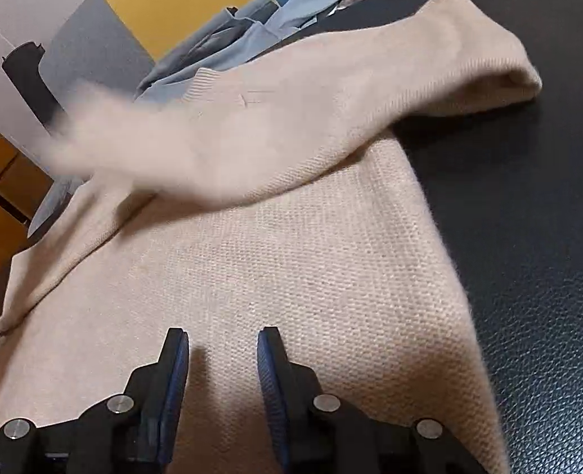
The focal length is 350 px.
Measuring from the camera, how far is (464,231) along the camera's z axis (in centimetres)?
12.8

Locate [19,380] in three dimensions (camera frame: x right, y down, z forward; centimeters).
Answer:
(-22.9, 12.8, 21.1)

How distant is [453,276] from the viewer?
0.373 feet

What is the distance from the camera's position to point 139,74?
85.9 cm

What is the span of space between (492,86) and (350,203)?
102mm

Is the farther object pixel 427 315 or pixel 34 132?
pixel 34 132

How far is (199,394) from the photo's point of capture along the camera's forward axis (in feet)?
0.41

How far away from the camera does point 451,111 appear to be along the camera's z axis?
0.16 metres

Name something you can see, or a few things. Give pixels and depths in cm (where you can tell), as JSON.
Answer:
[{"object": "black table", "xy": [568, 188]}, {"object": "beige knit sweater", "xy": [286, 256], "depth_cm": 15.3}, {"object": "blurred sleeve", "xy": [129, 138]}]

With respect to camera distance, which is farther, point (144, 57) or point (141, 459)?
point (144, 57)

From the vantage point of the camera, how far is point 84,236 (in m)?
0.28

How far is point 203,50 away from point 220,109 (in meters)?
0.58

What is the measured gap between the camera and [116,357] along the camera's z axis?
166 mm

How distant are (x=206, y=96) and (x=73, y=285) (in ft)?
0.75

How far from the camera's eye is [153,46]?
81.0 centimetres

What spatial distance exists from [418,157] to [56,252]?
1.159 feet

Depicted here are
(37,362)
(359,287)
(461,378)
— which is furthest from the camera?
(37,362)

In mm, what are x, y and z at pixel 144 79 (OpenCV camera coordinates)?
(-389, -446, 826)
